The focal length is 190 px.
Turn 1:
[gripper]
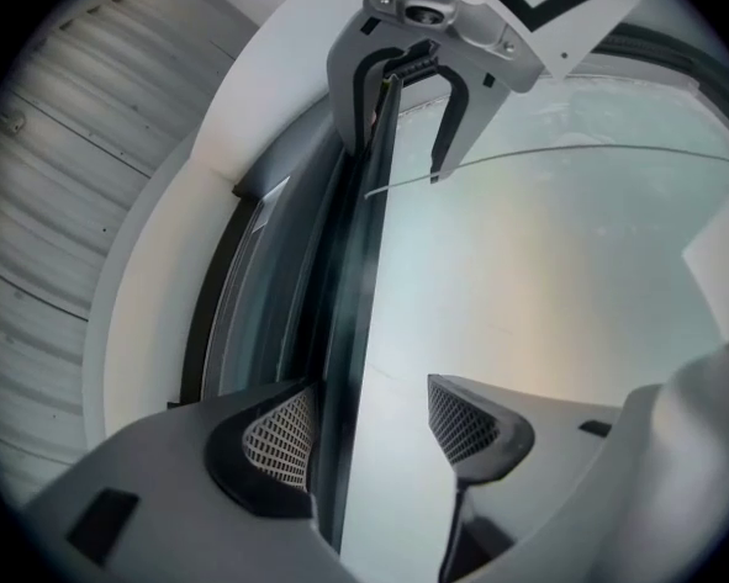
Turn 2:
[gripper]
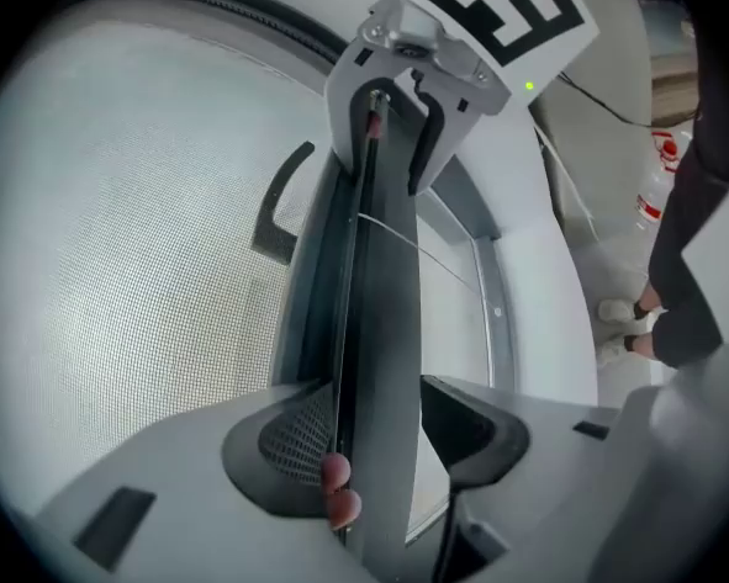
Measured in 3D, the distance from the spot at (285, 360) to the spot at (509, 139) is 72.1 cm.
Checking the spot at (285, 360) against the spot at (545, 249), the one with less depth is the spot at (285, 360).
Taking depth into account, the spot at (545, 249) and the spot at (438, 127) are 80.0 cm apart.
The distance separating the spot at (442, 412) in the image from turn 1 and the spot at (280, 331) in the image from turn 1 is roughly 8.9 cm.
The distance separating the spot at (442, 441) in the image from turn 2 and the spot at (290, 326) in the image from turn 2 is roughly 9.0 cm.
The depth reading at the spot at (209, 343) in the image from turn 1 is 54.5 cm.
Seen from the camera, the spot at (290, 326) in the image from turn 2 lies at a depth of 9.1 cm.
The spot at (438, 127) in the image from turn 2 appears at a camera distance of 10.8 cm.
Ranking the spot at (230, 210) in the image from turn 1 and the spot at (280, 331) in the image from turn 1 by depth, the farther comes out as the spot at (230, 210) in the image from turn 1.
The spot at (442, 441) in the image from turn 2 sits 6.5 cm from the camera.
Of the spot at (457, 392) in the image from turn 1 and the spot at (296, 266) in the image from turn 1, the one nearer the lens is the spot at (457, 392) in the image from turn 1.
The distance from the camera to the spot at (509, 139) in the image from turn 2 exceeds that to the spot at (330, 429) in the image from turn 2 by 28.3 cm.
